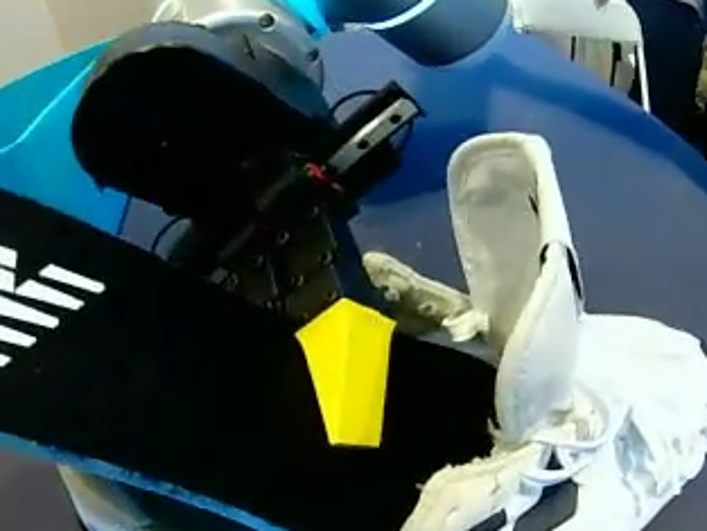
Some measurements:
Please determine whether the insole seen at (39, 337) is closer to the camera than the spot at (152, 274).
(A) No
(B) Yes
(B) Yes
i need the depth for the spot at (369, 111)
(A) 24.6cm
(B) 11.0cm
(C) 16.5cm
(C) 16.5cm
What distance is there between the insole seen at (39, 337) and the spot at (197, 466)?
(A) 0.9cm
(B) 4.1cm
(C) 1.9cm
(B) 4.1cm
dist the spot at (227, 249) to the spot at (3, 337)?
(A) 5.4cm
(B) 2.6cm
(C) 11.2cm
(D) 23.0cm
(C) 11.2cm
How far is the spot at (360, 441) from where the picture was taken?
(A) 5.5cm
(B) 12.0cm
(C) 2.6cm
(B) 12.0cm
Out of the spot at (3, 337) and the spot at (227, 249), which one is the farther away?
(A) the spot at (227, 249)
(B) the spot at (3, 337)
(A) the spot at (227, 249)
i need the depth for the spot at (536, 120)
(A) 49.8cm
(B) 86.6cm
(A) 49.8cm
